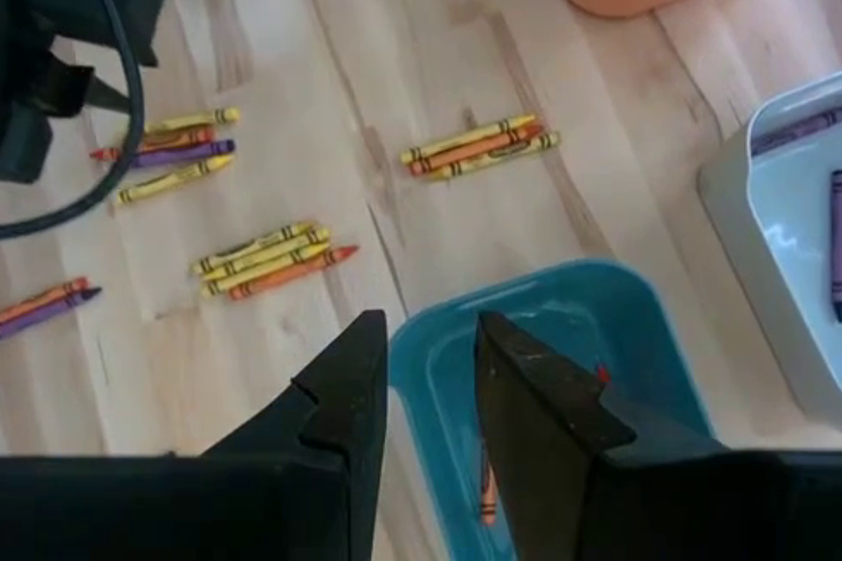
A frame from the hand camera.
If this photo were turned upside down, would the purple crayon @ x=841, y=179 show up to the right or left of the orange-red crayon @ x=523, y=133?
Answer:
Left.
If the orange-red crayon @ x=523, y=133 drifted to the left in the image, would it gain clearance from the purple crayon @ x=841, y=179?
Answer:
Yes.
